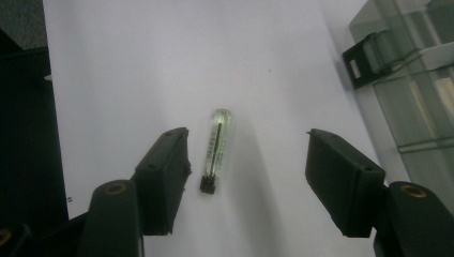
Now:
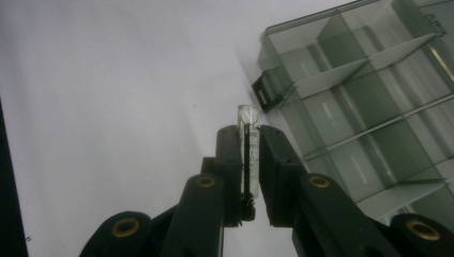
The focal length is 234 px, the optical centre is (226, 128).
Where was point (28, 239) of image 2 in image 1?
[69, 199]
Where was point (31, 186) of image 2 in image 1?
[75, 141]
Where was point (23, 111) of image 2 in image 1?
[70, 54]
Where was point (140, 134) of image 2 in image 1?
[203, 96]
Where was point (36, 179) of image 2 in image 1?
[81, 133]
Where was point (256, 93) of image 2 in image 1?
[346, 63]
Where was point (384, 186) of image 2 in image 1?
out of view
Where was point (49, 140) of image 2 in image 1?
[98, 90]
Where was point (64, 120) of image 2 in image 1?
[116, 69]
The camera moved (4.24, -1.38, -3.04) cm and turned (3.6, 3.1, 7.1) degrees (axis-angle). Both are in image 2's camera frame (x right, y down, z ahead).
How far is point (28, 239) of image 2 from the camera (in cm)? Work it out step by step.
Same point in image 1: (69, 199)
Lens distortion: small
Without the rotation = (69, 199) rotated by (-3.6, -3.1, -7.1) degrees = (57, 240)
Disparity in x = 57 - 28 = 29 px
Pixels from centre = 57 - 226 = -169 px
Depth = (focal length × move right - pixels from centre × move ahead) / disparity = (234 × 4.24 - (-169) × (-3.04)) / 29 = (992.16 - 513.76) / 29 = 478.4 / 29 = 16.5 cm
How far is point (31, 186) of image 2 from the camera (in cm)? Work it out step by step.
Same point in image 1: (75, 141)
Lens distortion: small
Without the rotation = (75, 141) rotated by (-3.6, -3.1, -7.1) degrees = (59, 177)
Disparity in x = 59 - 31 = 28 px
Pixels from centre = 59 - 226 = -167 px
Depth = (focal length × move right - pixels from centre × move ahead) / disparity = (234 × 4.24 - (-167) × (-3.04)) / 28 = (992.16 - 507.68) / 28 = 484.48 / 28 = 17.3 cm
